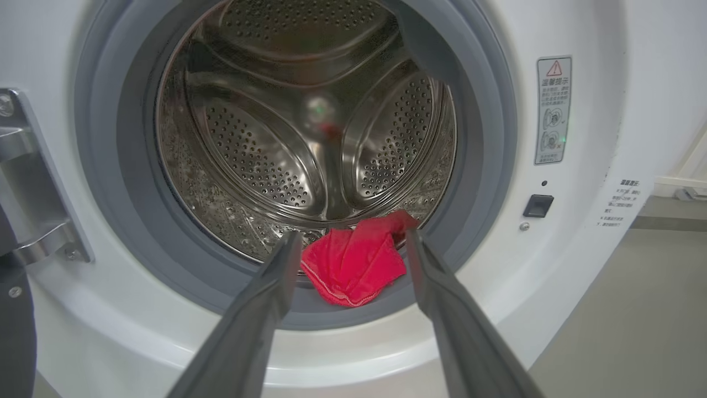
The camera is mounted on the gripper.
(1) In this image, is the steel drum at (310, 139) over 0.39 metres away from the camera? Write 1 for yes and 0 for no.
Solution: 1
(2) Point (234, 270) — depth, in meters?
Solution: 0.303 metres
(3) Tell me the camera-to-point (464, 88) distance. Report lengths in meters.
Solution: 0.196 metres
